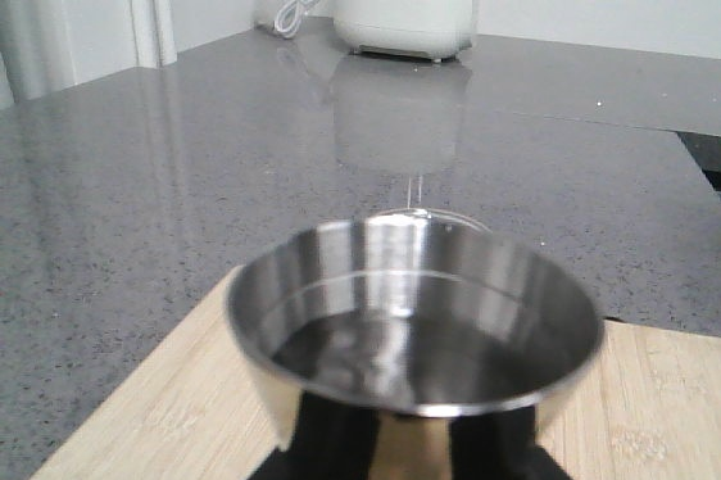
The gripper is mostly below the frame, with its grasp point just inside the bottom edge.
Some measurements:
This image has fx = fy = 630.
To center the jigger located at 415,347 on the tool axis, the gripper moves 0.1 centimetres to the right and 1.8 centimetres up.
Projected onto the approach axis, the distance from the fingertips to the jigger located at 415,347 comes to 1.2 centimetres.
